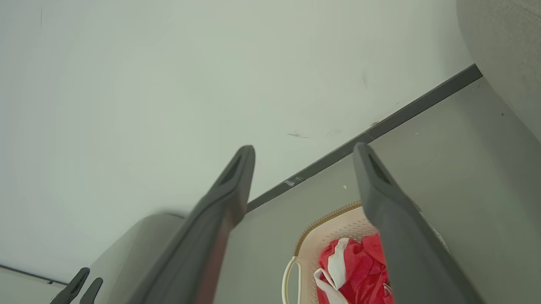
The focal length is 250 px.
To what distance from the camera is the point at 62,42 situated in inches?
24.04

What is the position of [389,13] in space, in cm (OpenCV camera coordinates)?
(23.1, -27.0, 45.8)

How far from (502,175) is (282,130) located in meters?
0.511

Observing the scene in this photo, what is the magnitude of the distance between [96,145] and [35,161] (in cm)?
34.8

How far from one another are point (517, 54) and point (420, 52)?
13.21 inches

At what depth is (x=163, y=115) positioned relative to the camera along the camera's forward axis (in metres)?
0.753

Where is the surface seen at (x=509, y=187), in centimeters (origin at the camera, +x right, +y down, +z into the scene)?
(41.6, 6.3, 39.7)

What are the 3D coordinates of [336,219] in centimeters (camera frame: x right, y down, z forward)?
(13.7, 13.9, 51.2)

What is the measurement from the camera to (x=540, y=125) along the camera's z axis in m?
0.232

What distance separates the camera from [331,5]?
463 millimetres

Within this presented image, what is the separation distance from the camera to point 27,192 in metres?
1.248

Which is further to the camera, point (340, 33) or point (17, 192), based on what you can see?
point (17, 192)

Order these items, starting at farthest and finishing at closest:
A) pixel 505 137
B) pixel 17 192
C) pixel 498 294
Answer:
pixel 17 192 > pixel 505 137 > pixel 498 294

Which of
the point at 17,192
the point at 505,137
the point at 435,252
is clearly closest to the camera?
the point at 435,252

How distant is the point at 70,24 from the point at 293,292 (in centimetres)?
84.8

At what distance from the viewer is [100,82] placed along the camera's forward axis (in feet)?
2.258

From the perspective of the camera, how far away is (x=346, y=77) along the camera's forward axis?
22.71 inches

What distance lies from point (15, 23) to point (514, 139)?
1093 millimetres

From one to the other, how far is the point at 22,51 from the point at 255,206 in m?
0.867

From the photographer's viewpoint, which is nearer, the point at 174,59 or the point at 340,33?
the point at 340,33

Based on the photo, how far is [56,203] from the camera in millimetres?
1314

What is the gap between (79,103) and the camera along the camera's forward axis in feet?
2.481

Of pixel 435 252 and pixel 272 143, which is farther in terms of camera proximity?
pixel 272 143
